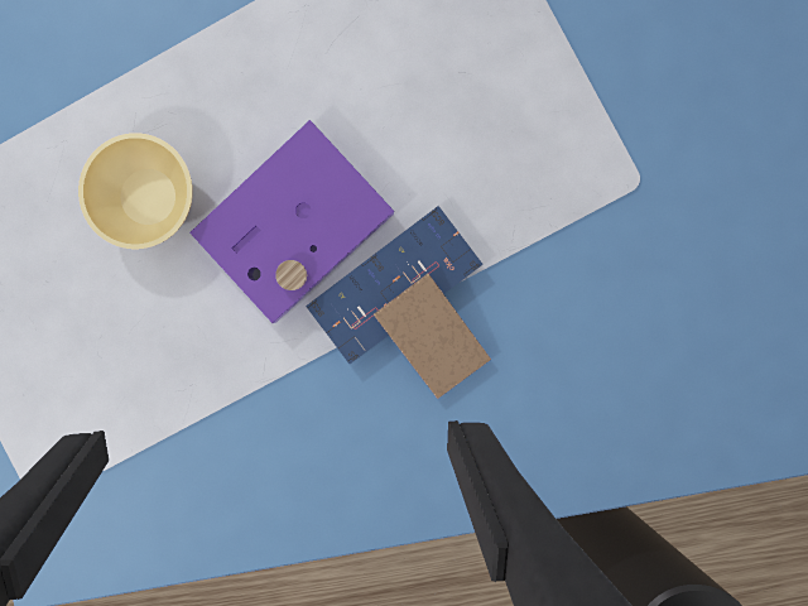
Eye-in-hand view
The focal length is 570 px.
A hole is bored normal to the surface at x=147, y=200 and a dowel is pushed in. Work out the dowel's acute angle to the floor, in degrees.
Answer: 90°.
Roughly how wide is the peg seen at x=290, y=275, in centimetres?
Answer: 2.3 cm.
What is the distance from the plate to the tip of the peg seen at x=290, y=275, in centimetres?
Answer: 0.8 cm.
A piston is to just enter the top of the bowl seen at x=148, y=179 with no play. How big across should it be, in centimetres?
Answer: 7.9 cm.
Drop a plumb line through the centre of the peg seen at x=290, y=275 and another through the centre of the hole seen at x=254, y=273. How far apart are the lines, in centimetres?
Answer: 2.9 cm.
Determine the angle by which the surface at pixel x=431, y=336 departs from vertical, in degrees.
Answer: 81°.
